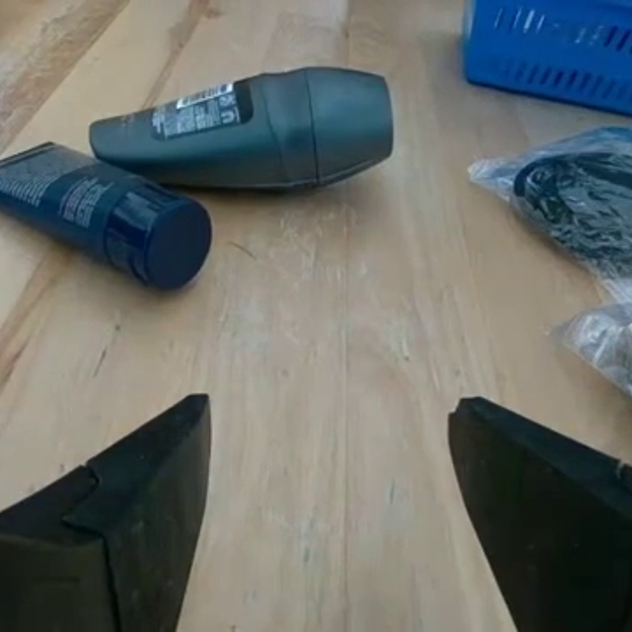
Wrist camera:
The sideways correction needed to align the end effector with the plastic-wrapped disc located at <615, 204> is 0.127 meters to the right.
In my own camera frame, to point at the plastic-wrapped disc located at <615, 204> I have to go up.
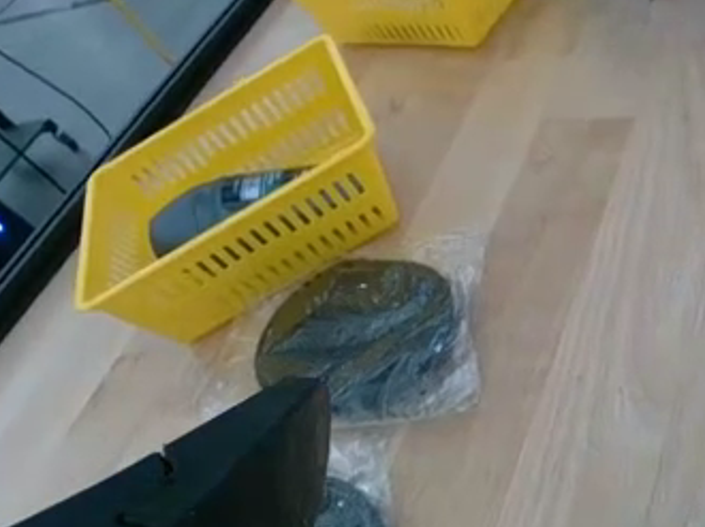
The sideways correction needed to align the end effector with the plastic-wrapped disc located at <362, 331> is 0.051 meters to the left.
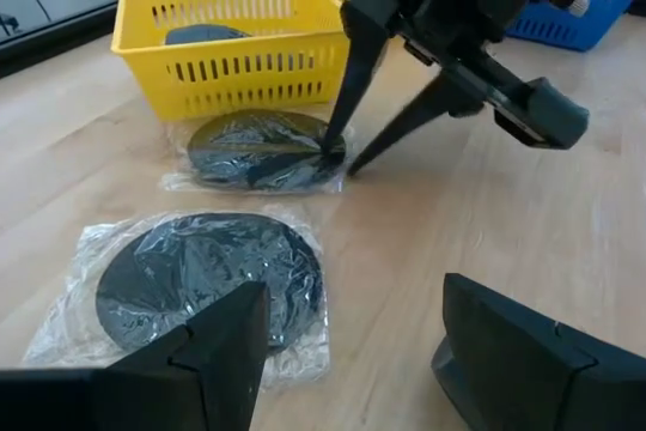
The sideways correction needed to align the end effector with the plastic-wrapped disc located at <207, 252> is 0.063 meters to the left.
